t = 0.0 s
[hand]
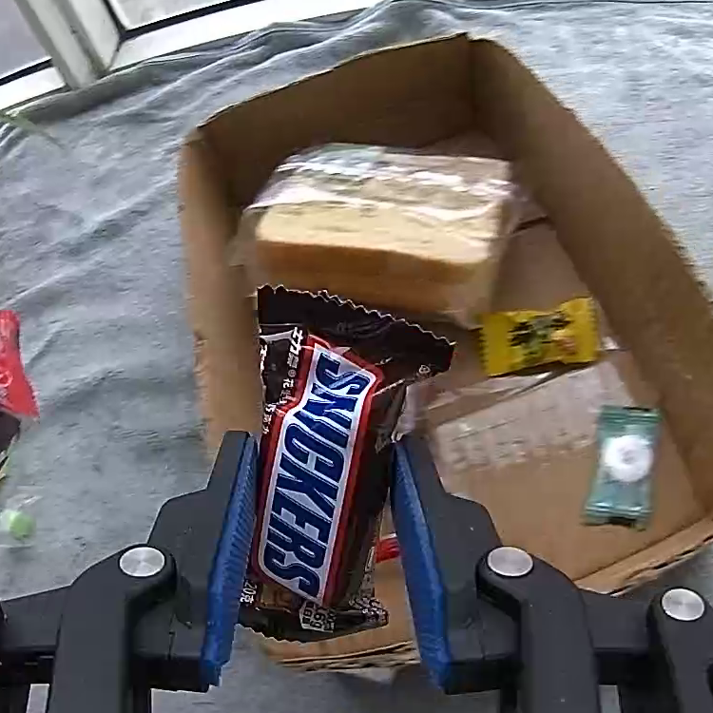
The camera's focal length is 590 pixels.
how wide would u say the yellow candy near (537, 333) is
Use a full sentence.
The yellow candy near (537, 333) is approximately 2.6cm in width.
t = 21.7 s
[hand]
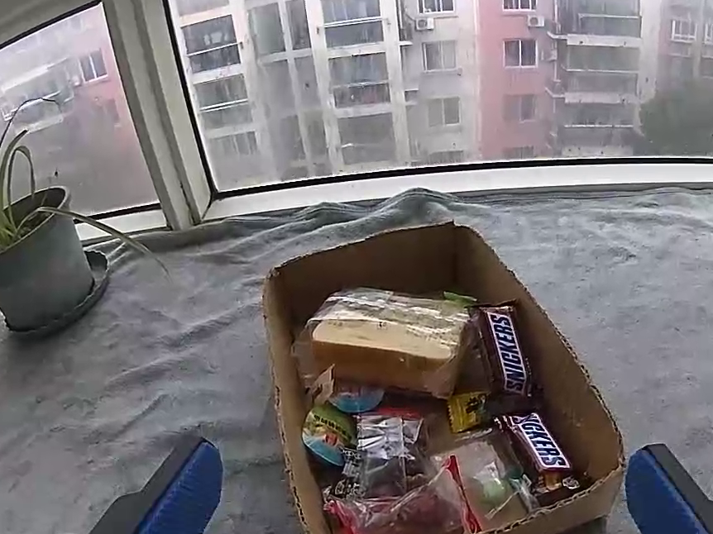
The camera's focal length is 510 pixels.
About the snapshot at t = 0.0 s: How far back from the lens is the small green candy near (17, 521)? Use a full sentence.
The small green candy near (17, 521) appears at a camera distance of 25.2cm.
